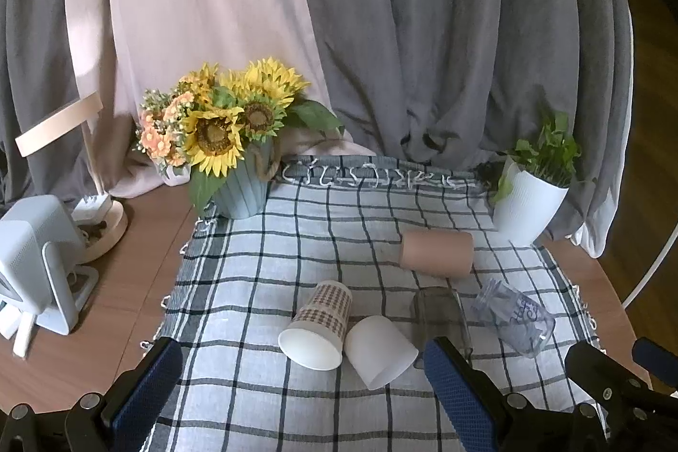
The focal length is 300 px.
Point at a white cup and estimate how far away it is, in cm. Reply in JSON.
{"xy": [381, 351], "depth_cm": 28.3}
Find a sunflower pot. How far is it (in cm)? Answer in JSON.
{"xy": [242, 189], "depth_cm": 48.7}
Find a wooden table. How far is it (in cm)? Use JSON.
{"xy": [115, 314], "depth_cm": 39.3}
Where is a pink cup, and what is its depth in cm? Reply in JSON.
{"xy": [437, 252], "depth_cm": 39.4}
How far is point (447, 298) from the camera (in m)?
0.338
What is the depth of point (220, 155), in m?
0.365
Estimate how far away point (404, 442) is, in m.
0.263
